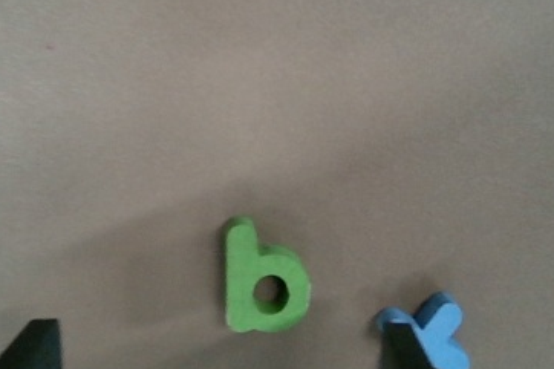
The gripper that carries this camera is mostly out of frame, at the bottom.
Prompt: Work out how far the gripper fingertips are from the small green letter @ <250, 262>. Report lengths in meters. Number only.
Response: 0.028

